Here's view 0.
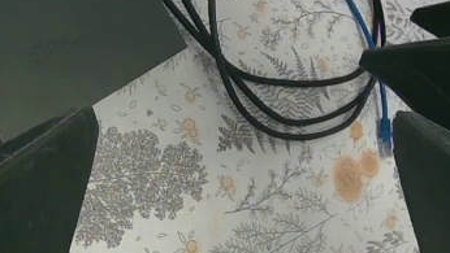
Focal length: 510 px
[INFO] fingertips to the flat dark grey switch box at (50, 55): 23.2 centimeters.
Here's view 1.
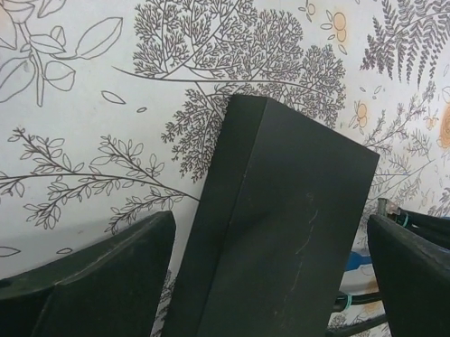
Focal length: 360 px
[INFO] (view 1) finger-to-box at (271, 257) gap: 2.6 centimeters.
